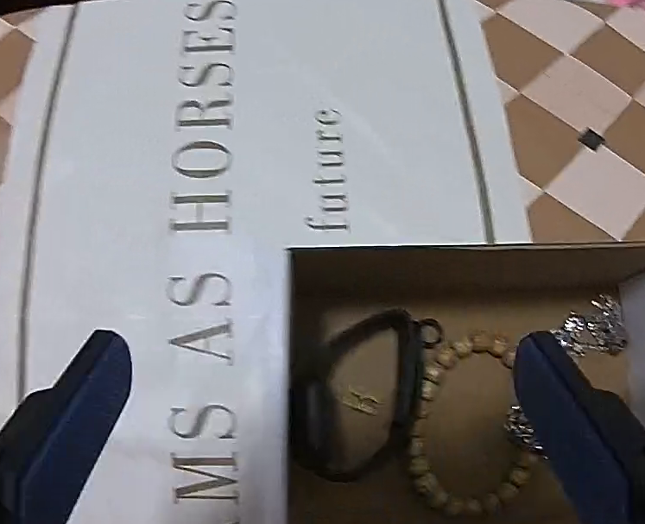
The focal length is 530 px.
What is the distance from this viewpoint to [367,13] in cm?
27.8

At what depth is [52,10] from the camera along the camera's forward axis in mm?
268

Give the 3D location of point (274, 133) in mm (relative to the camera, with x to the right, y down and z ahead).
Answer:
(-24, -63, 255)

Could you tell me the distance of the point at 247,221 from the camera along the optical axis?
0.796 ft

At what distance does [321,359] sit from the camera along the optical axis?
0.678ft

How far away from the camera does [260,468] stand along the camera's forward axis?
8.46 inches

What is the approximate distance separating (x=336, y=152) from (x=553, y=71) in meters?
0.143

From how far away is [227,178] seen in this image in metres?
0.247

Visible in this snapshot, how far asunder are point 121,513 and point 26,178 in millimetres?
170

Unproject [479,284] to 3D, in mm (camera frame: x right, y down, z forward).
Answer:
(66, 10, 217)

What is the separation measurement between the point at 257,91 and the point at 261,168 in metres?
0.044

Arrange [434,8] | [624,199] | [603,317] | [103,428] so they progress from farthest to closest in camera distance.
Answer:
[434,8], [624,199], [603,317], [103,428]

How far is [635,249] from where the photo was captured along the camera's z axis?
0.180 metres

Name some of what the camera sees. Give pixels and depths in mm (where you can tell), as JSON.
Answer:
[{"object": "small gold earring", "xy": [361, 400], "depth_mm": 223}, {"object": "wooden bead bracelet", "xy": [467, 491]}]

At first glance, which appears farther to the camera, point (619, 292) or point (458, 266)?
point (619, 292)

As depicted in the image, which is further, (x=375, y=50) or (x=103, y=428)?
(x=375, y=50)

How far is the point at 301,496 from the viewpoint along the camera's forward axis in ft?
0.691
